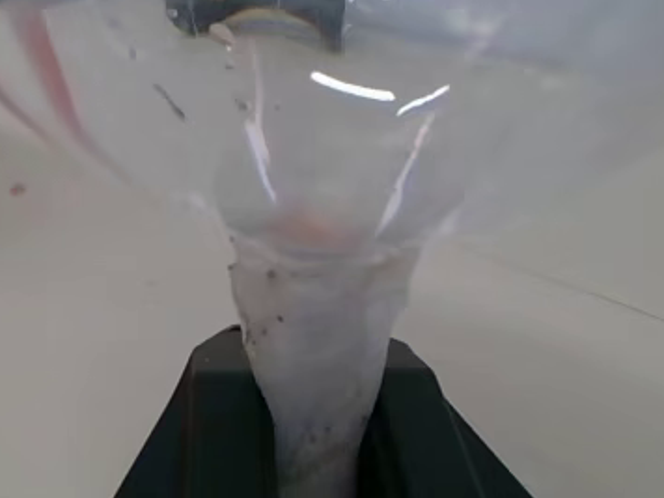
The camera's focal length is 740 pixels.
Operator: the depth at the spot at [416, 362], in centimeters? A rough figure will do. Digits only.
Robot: 8
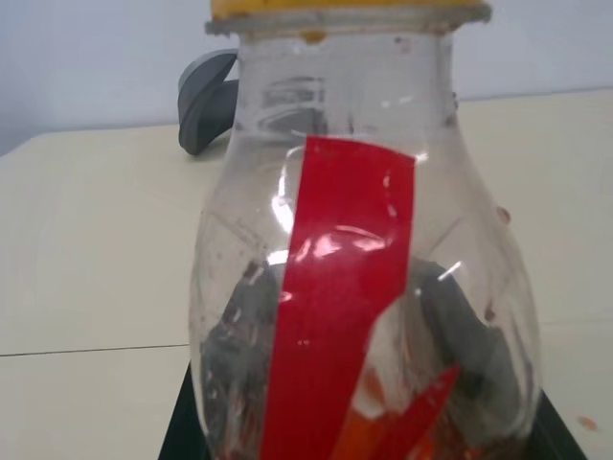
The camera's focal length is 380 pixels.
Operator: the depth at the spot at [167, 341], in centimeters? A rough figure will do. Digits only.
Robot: 19
